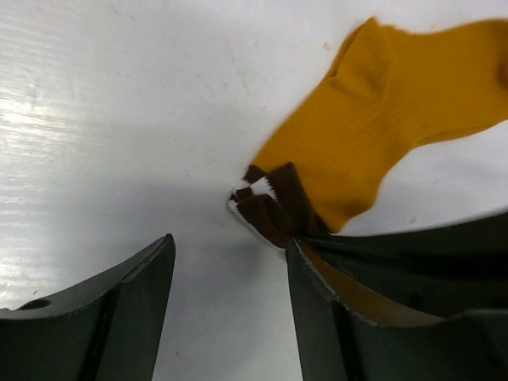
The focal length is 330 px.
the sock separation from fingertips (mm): 172
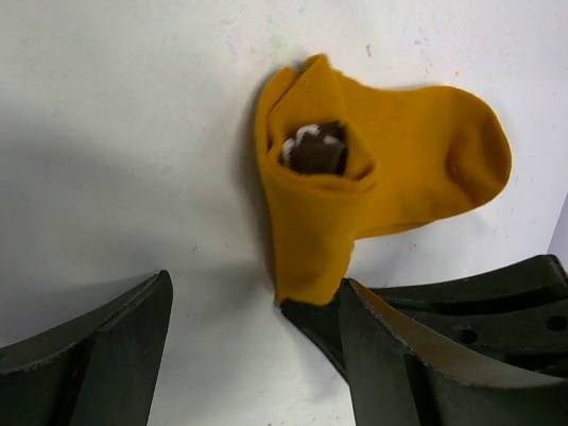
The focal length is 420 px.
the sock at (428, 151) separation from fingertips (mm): 157
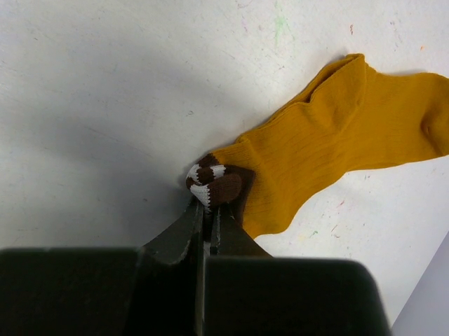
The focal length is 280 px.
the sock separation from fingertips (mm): 112
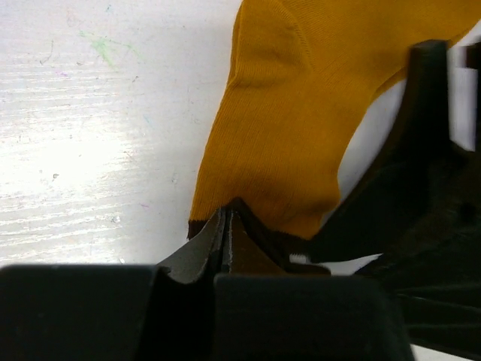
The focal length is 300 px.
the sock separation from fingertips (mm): 103
